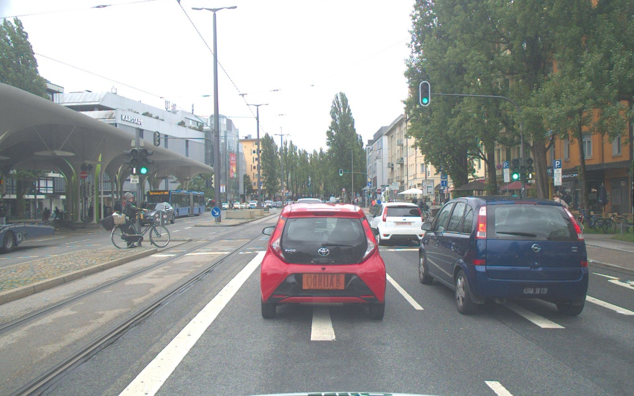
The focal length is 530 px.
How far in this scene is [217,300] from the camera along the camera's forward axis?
8.03m

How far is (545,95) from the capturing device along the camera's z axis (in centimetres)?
2142

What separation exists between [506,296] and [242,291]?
13.8ft

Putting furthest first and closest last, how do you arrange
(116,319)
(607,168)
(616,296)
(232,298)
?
1. (607,168)
2. (616,296)
3. (232,298)
4. (116,319)

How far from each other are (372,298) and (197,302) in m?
2.81

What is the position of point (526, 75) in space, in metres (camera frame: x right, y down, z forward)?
(11.81, -6.63, 30.90)

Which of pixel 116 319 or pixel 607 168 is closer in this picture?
pixel 116 319

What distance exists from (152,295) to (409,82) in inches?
1680

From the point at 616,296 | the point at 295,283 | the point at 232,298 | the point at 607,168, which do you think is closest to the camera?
the point at 295,283

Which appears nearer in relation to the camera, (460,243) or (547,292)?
(547,292)

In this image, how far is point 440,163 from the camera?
46656 mm

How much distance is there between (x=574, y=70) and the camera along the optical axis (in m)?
21.0

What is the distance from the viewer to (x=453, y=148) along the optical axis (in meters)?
39.0

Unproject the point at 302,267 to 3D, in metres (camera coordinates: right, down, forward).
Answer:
(-0.24, 0.84, 6.48)

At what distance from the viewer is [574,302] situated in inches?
272

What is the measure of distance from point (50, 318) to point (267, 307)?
2.87 m

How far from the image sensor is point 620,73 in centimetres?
1796

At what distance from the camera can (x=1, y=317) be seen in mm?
7053

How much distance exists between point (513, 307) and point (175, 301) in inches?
198

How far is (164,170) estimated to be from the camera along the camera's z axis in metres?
72.1

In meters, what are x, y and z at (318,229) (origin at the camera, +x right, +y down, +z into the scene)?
(-0.05, 0.40, 6.52)

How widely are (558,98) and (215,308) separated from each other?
1775 centimetres

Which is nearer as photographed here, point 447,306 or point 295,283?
point 295,283
